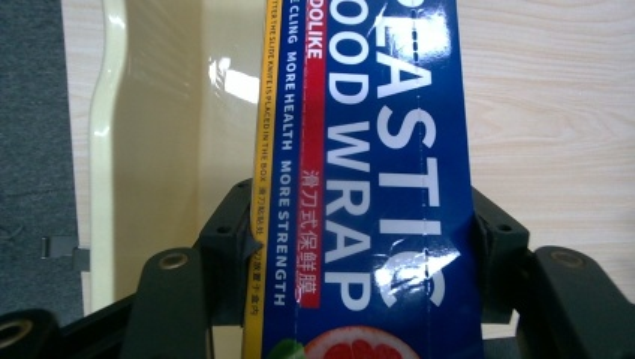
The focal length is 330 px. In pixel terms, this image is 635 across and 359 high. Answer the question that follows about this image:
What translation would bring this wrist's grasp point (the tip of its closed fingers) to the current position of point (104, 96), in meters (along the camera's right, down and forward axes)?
(-0.104, -0.043, 0.029)

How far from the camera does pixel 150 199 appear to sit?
0.18 metres

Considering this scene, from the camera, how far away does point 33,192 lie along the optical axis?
888 millimetres

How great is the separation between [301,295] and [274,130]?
42mm

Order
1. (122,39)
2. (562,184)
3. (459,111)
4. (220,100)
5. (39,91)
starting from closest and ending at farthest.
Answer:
1. (459,111)
2. (122,39)
3. (220,100)
4. (562,184)
5. (39,91)

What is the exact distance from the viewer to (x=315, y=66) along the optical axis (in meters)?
0.09

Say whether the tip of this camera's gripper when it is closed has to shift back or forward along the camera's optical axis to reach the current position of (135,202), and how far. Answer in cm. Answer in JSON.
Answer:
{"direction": "forward", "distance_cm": 5.3}

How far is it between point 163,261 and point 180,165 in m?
0.19

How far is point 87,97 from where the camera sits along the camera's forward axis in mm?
273

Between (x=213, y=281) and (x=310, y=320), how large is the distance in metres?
0.02

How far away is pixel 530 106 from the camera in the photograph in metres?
0.34

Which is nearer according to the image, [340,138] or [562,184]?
[340,138]

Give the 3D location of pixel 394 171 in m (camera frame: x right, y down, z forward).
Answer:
(0.020, -0.002, 0.084)

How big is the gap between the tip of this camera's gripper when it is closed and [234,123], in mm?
207

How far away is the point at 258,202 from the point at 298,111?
0.03m

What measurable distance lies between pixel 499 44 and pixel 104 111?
1.150ft

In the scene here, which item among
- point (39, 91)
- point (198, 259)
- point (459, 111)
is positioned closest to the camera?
point (198, 259)

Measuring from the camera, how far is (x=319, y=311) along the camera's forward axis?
0.07 meters

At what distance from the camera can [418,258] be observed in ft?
0.26

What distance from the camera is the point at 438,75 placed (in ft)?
0.30

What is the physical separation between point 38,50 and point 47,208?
428 millimetres

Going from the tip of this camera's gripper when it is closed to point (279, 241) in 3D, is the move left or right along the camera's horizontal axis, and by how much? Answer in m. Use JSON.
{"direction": "left", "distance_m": 0.020}

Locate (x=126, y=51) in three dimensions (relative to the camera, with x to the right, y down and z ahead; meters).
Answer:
(-0.088, -0.059, 0.150)

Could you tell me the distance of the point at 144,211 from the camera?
177 millimetres

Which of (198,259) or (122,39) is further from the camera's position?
(122,39)

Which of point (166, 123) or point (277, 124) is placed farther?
point (166, 123)

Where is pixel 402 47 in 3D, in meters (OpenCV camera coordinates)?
(0.025, -0.038, 0.092)
